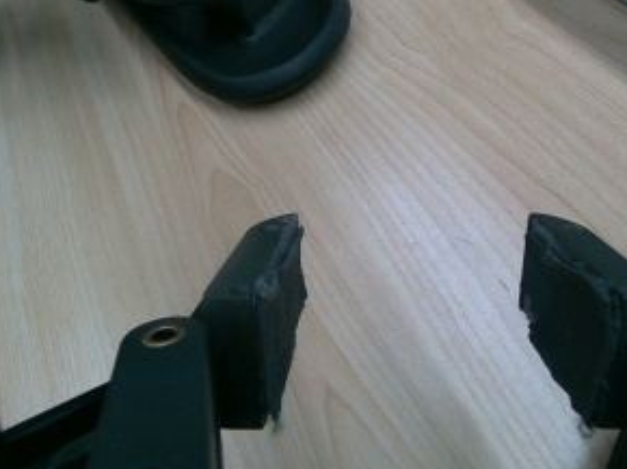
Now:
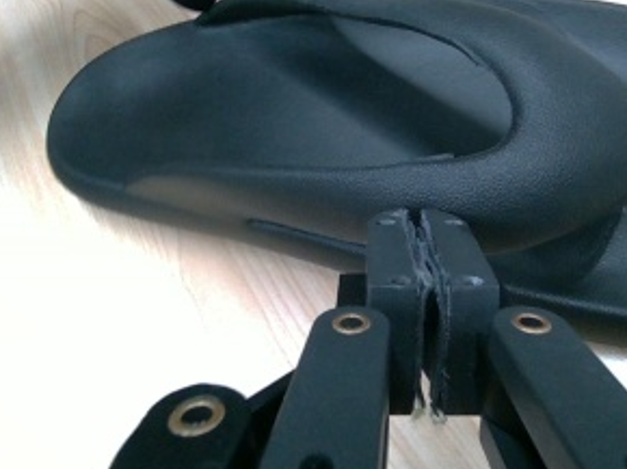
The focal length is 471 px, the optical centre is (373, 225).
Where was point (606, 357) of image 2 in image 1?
hidden
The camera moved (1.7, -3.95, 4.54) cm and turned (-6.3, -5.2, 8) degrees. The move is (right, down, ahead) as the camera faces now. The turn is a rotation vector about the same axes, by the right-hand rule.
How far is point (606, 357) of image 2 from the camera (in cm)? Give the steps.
Same point in image 1: hidden, so can't triangulate
Depth: about 12.0 cm
